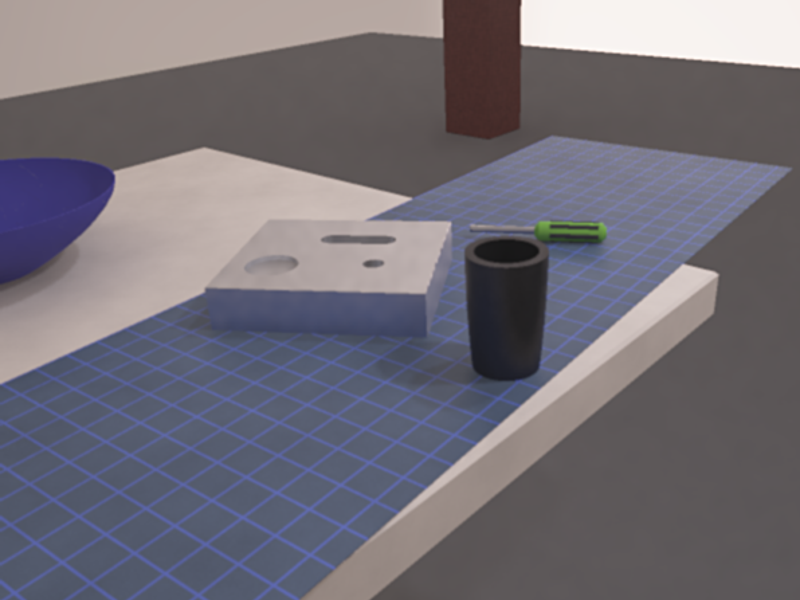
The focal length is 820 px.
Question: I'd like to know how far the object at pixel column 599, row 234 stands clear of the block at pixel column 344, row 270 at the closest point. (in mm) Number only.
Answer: 37

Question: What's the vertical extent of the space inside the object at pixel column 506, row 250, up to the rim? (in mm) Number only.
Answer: 56

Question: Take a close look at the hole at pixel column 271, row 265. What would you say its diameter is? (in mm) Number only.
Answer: 30

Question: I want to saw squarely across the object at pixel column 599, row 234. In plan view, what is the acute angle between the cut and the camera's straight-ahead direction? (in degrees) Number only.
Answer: 13

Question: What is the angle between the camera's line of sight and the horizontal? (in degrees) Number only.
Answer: 25

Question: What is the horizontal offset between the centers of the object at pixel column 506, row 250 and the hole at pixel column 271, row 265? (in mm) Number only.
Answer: 143

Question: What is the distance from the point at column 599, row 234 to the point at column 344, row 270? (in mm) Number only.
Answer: 177

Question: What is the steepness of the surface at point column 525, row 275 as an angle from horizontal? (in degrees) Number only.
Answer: 89

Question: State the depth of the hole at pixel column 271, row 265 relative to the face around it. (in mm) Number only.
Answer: 3

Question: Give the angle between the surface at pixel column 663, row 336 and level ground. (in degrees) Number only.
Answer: 90

